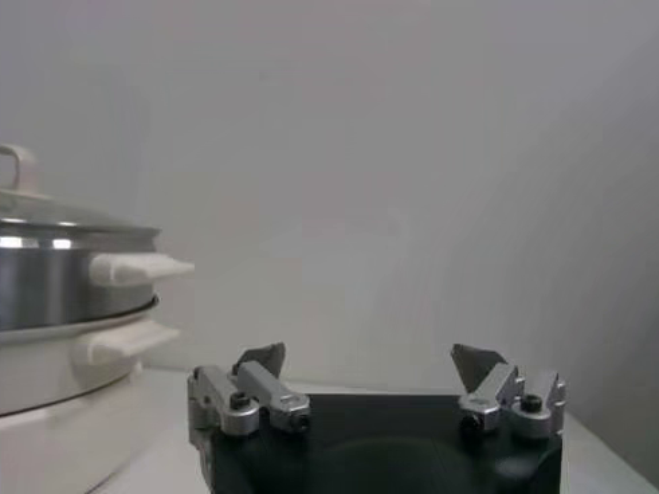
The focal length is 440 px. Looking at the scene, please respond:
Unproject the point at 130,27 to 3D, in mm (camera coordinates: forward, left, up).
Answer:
(702, 311, 344)

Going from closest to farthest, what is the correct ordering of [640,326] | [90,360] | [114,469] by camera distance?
1. [90,360]
2. [114,469]
3. [640,326]

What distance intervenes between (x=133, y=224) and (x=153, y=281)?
71 millimetres

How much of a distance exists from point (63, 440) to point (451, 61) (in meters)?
0.66

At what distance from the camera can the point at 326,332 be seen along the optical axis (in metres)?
0.68

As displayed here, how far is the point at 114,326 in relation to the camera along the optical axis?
0.37 m

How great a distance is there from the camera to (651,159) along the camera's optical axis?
0.63 m

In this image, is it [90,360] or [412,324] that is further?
[412,324]

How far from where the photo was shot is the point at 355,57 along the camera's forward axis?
26.28 inches

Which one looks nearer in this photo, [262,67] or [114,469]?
[114,469]

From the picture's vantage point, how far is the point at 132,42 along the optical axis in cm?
70.2

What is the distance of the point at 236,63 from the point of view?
68.6 cm

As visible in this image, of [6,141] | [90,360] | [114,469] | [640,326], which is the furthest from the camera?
[6,141]

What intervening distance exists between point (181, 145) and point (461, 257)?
18.36 inches

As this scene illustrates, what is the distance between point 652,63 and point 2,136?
1.02m

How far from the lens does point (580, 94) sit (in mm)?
638

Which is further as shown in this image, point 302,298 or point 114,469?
point 302,298

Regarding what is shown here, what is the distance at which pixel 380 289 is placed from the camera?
675mm

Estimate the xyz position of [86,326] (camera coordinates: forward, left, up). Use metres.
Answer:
(0.341, 0.184, -0.061)

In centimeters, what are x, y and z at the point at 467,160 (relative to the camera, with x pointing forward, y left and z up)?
(65.7, -21.0, 13.1)

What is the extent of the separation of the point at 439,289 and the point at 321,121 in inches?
12.37

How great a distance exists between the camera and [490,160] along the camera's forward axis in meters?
0.65

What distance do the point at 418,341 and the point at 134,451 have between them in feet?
1.34
